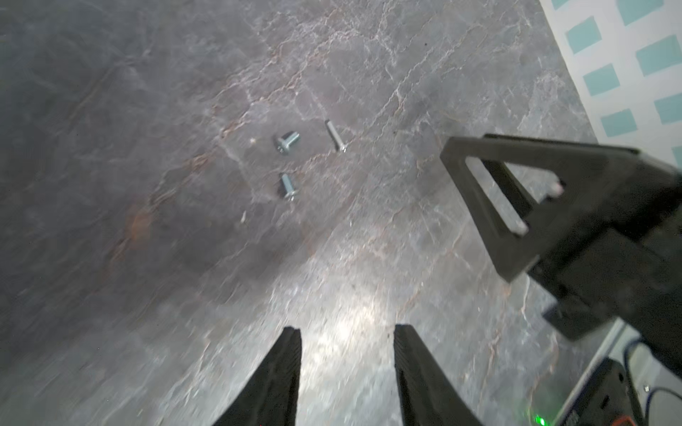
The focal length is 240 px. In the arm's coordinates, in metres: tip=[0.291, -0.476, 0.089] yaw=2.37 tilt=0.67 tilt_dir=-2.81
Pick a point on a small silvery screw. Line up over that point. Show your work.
Small silvery screw: pixel (285, 144)
Where the gripper would land: (308, 297)
Error right in the image: about -0.018 m
Error up in the image: about 0.096 m
Image right, in the arm's axes = (cos(yaw), sin(yaw)) = (cos(2.37), sin(2.37)) = (-0.717, 0.697)
Image up, in the arm's axes = (-sin(yaw), cos(yaw)) = (-0.697, -0.717)
Move = error right * image right + error up * image up = -0.018 * (-0.717, 0.697) + 0.096 * (-0.697, -0.717) = (-0.054, -0.081) m
Target = tip + move = (0.291, -0.476) + (-0.054, -0.081) = (0.237, -0.557) m
Length of the move = sqrt((-0.054)^2 + (-0.081)^2) = 0.097 m
Lined up before the move (within 0.02 m)? 0.097 >= 0.02, so no
